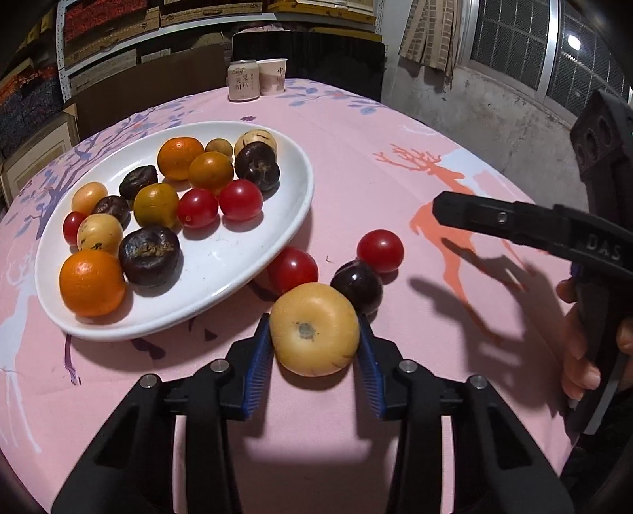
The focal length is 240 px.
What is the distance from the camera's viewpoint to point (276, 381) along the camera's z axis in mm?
112

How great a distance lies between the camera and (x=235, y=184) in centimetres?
15.4

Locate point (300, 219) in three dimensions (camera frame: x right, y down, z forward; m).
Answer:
(-0.007, -0.023, 0.135)

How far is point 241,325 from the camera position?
131mm

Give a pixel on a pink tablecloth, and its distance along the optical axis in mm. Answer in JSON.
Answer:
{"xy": [396, 130], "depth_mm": 325}

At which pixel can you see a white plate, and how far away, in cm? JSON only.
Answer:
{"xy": [221, 272], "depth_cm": 14.1}

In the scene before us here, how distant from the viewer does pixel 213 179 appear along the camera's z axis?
0.165 meters

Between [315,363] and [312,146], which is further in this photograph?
[312,146]

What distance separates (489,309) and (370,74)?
5.567 feet

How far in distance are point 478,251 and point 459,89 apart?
4.690 ft

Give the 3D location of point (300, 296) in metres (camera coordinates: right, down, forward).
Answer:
(-0.006, 0.016, 0.106)

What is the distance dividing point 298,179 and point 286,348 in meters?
0.126

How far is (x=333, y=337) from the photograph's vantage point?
0.320ft

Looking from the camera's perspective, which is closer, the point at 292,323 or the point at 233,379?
the point at 233,379

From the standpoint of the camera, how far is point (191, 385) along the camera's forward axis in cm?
6.3

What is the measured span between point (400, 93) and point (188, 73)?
52.53 inches

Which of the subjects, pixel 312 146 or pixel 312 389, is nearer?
pixel 312 389

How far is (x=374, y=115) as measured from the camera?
1.174 ft

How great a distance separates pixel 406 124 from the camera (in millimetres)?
342
